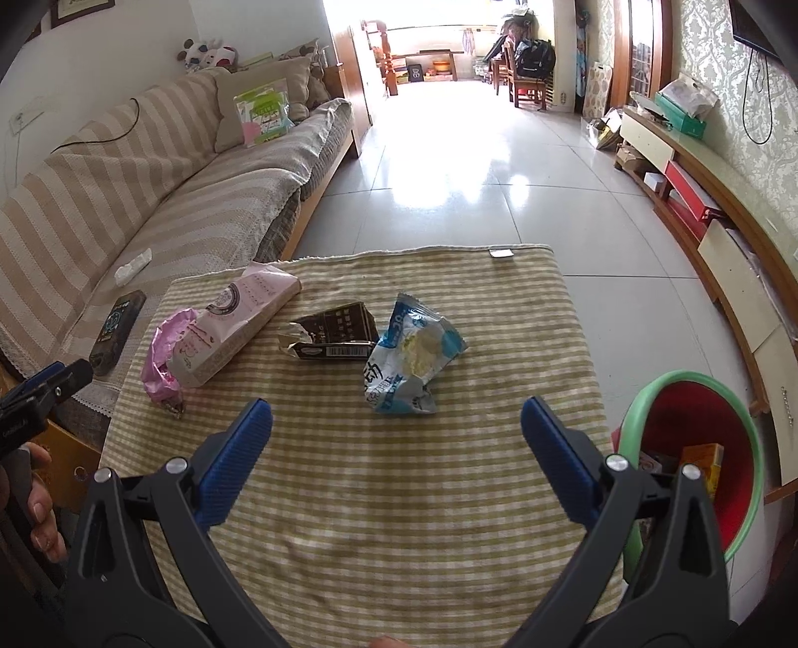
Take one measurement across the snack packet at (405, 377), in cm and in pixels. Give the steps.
Real size ≈ 9.0 cm
Edge pixels: (388, 414), (436, 312)
Apparent size = √((436 − 388)² + (414 − 312)²) = 113 px
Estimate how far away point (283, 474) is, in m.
0.205
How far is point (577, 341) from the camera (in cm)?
23.9
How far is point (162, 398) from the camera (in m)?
0.217
